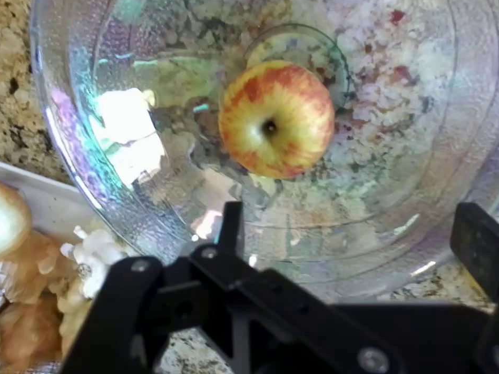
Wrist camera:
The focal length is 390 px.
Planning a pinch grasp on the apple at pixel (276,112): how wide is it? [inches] roughly 3.0 inches
